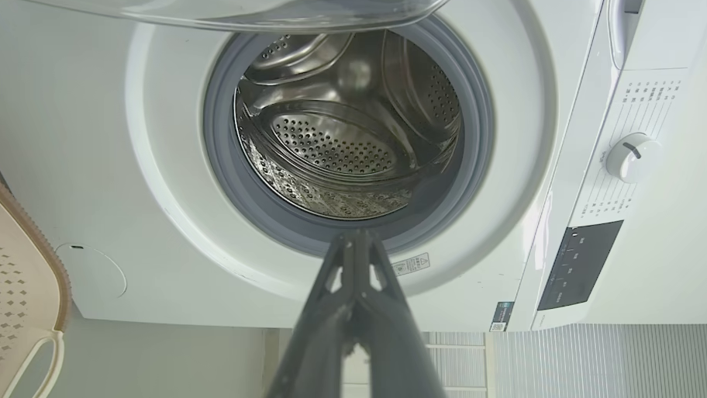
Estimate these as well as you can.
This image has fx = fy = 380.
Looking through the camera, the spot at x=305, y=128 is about 34 inches away.
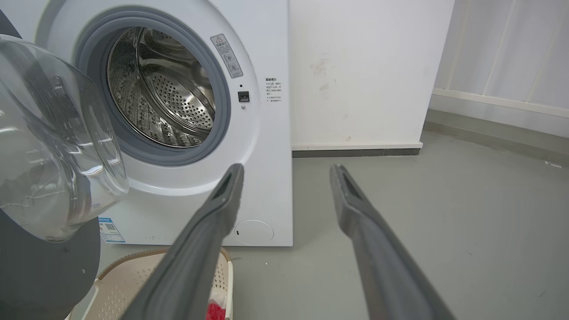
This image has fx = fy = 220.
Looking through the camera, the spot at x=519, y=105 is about 48 inches away.
